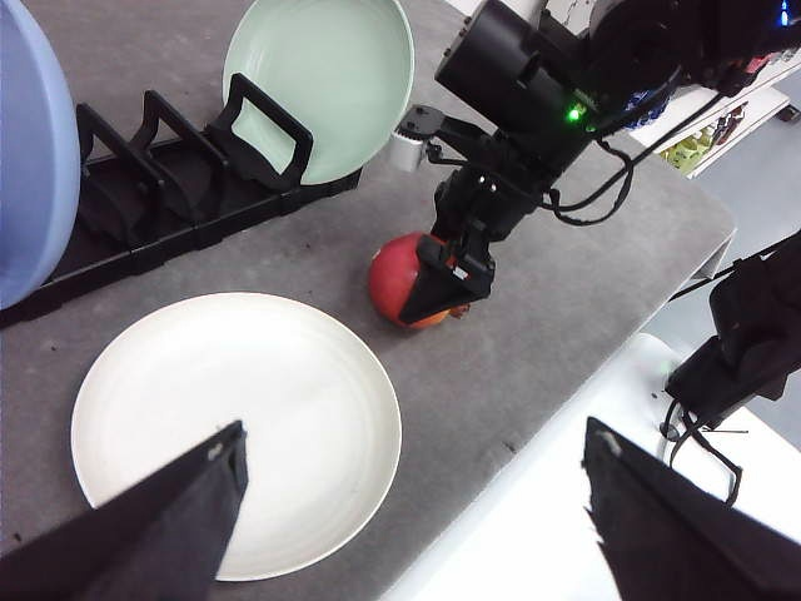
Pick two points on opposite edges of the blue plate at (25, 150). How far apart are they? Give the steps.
Actual size ≈ 14.3 cm
Opposite edges: (40, 28), (40, 284)
Size in the image = 284 − 28 = 256 px
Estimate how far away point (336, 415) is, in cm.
41.2
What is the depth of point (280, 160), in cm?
54.1
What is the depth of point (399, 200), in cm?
61.2
